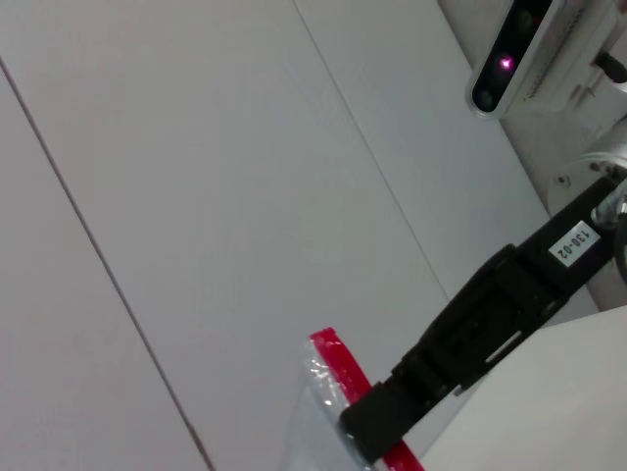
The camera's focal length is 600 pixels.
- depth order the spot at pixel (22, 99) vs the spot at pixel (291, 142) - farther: spot at pixel (291, 142)
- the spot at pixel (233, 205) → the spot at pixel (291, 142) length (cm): 10.1
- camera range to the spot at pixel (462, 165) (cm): 71.3
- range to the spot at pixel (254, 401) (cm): 45.5
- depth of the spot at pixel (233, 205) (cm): 49.7
